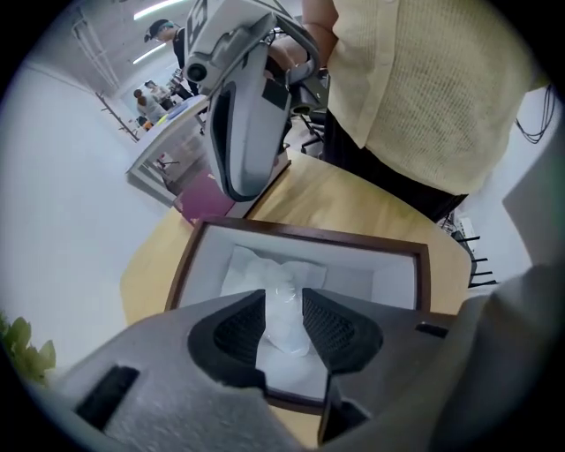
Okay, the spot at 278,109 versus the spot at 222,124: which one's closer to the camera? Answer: The spot at 278,109.
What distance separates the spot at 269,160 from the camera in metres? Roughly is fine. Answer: 0.08 m.
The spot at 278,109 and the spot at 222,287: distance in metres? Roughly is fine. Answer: 0.19 m.
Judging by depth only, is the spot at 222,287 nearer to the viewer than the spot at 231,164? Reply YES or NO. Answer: NO.
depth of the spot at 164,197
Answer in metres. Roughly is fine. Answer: 0.95 m.
